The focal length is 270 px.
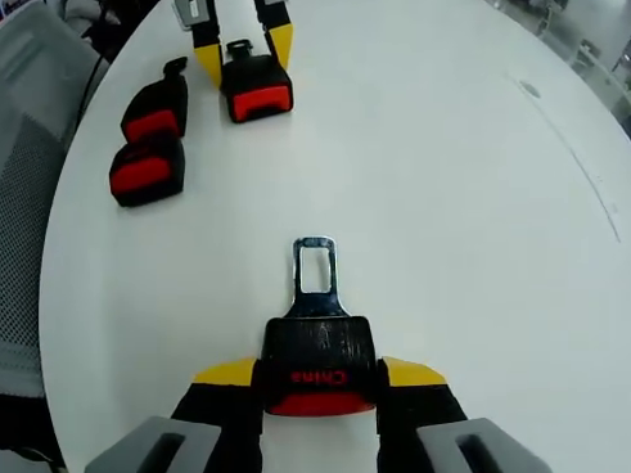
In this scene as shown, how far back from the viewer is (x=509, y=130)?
0.817 feet

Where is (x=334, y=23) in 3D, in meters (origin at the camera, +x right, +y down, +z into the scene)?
(0.031, -0.321, 0.318)

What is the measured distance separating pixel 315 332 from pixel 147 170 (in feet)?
0.459

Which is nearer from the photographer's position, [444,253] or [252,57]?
[444,253]

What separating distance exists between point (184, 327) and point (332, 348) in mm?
83

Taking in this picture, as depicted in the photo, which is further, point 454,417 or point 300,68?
point 300,68

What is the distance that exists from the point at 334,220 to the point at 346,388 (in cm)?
10.1

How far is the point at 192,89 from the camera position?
0.231 metres

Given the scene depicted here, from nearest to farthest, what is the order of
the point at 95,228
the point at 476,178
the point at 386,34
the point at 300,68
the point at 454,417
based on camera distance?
the point at 454,417, the point at 95,228, the point at 476,178, the point at 300,68, the point at 386,34

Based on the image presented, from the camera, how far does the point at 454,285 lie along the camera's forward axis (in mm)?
155

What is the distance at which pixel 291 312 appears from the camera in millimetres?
133

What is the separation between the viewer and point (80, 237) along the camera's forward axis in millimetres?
151

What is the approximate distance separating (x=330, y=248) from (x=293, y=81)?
0.185 meters

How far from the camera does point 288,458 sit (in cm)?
10.5

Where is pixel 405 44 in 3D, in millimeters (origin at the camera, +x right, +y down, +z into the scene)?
(131, -279, 307)

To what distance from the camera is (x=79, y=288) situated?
0.134 meters

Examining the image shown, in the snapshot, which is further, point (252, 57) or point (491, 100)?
point (491, 100)

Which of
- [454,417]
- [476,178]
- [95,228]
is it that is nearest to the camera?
[454,417]

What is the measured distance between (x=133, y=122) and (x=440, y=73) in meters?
0.347

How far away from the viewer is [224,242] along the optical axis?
158 mm

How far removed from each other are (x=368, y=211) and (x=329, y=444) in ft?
0.462

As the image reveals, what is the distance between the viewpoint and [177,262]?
15.0cm

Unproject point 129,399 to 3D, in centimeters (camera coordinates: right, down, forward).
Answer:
(-10.7, 9.3, 10.8)
